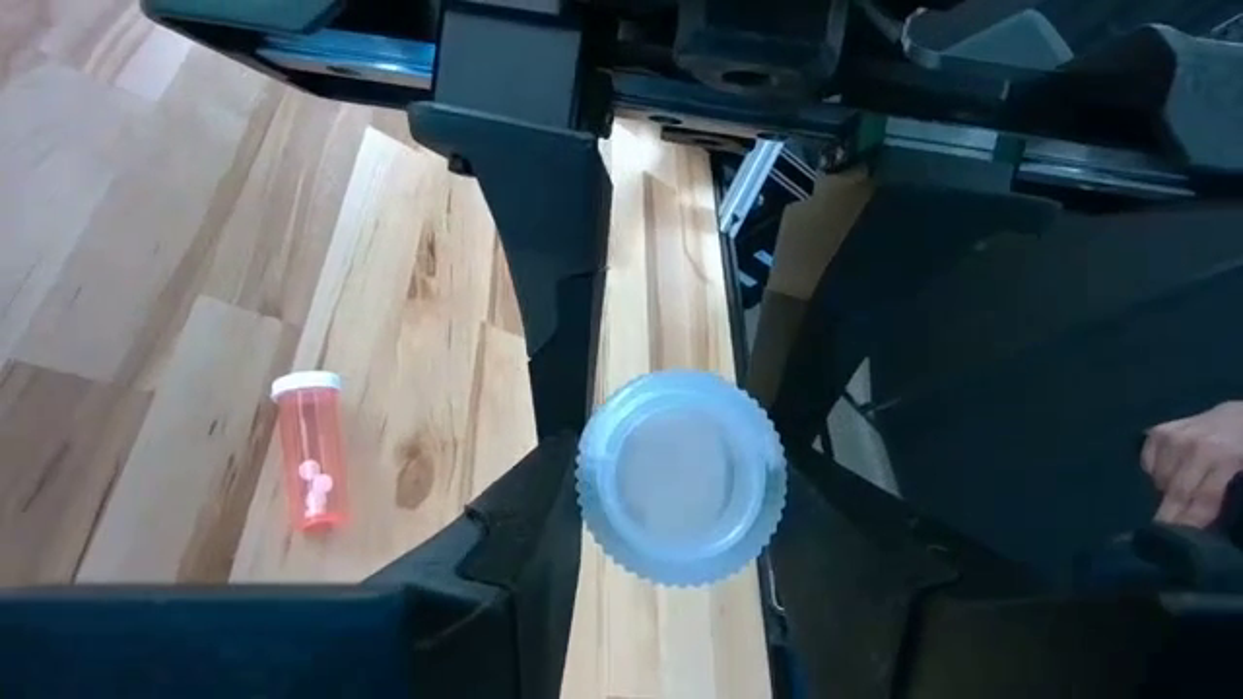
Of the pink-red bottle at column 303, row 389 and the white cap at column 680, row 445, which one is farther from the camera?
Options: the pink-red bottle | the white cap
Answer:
the pink-red bottle
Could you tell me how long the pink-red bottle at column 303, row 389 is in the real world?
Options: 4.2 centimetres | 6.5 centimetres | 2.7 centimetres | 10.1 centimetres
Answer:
6.5 centimetres
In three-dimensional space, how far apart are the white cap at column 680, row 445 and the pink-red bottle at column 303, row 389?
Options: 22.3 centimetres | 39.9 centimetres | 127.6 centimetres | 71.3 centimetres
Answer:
22.3 centimetres
